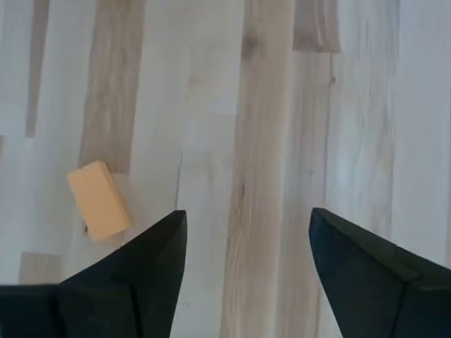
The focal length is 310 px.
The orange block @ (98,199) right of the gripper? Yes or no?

no

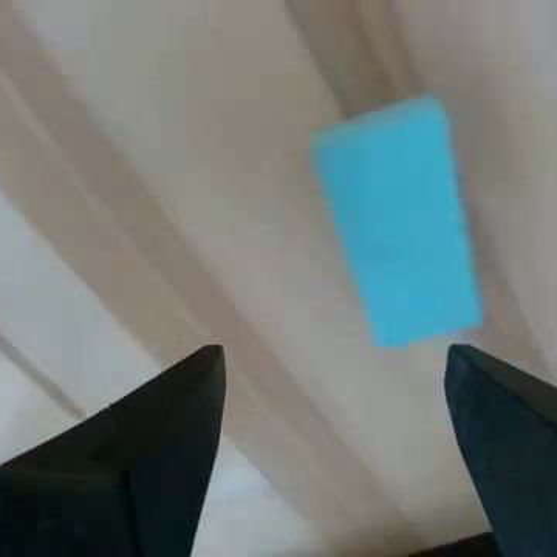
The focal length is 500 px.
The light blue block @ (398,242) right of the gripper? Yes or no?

yes

